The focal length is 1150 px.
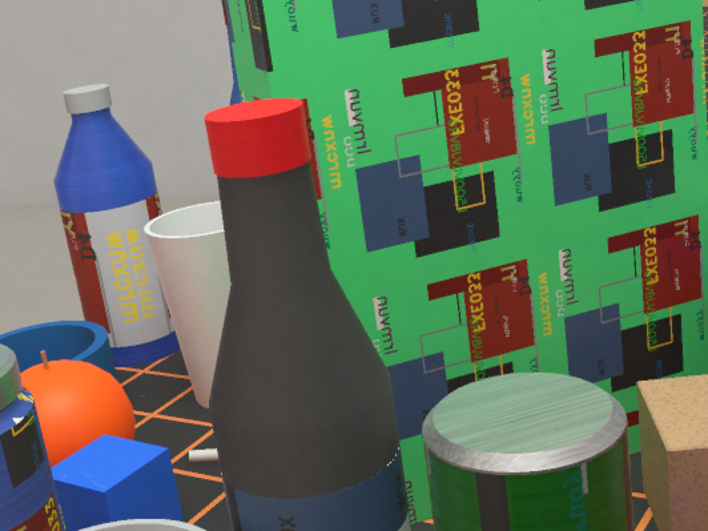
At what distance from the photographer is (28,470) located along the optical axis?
418 millimetres

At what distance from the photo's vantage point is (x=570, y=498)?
1.143ft

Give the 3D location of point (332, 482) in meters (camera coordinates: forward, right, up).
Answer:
(0.353, -0.007, -0.067)

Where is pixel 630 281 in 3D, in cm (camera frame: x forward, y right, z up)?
(55.1, 13.2, -0.8)

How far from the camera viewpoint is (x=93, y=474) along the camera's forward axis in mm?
540

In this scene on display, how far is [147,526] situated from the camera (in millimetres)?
384

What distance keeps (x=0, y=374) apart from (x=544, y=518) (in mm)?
198

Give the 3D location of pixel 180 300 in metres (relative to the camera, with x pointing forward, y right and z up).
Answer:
(0.670, -0.102, -0.020)

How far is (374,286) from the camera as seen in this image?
1.654 feet

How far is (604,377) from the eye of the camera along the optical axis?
0.560 meters

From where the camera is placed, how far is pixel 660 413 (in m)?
0.494

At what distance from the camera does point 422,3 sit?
18.82 inches

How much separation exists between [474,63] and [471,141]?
3.4cm

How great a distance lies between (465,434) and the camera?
363 mm
